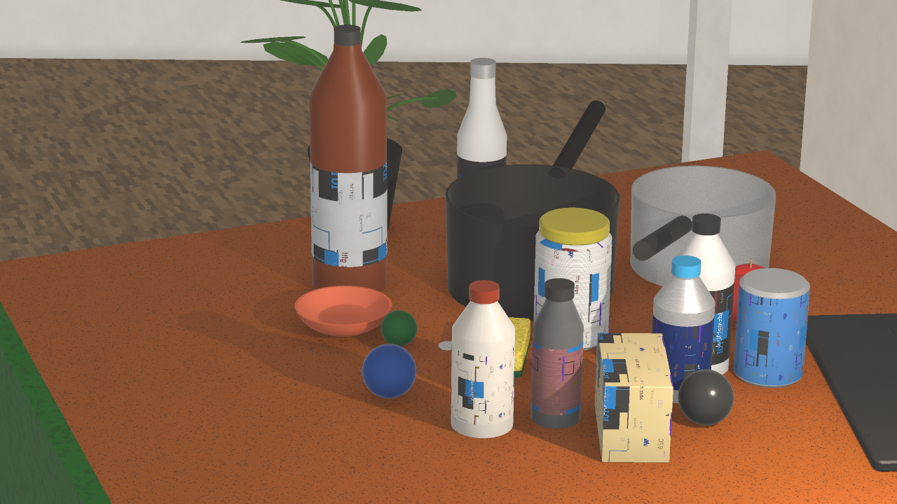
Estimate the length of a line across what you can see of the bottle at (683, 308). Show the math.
Physical size: about 14.0 cm
Opposite edges: (679, 388), (686, 255)
Size in pixels = sqrt((686 - 679)^2 + (388 - 255)^2) = 133 px
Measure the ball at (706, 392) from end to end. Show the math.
Physical size: about 5.6 cm
Opposite edges: (706, 369), (706, 425)
Size in pixels = 425 - 369 = 56 px
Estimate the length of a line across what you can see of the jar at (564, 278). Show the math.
Physical size: about 8.1 cm
Opposite edges: (534, 277), (609, 280)
Size in pixels = sqrt((609 - 534)^2 + (280 - 277)^2) = 75 px
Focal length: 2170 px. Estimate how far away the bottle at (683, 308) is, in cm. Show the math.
Distance = focal length * physical size / size in pixels = 2170 * 14.0 / 133 = 228.4 cm
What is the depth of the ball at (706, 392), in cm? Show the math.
Distance = focal length * physical size / size in pixels = 2170 * 5.6 / 56 = 217.0 cm
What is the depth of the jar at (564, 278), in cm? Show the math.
Distance = focal length * physical size / size in pixels = 2170 * 8.1 / 75 = 234.4 cm
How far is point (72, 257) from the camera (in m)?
2.605
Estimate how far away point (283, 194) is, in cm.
454.4
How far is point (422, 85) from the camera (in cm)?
521.5
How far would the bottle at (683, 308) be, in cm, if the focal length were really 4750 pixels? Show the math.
Distance = focal length * physical size / size in pixels = 4750 * 14.0 / 133 = 500.0 cm
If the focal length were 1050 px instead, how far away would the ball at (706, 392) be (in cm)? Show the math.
Distance = focal length * physical size / size in pixels = 1050 * 5.6 / 56 = 105.0 cm
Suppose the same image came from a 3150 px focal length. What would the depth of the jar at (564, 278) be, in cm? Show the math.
Distance = focal length * physical size / size in pixels = 3150 * 8.1 / 75 = 340.2 cm
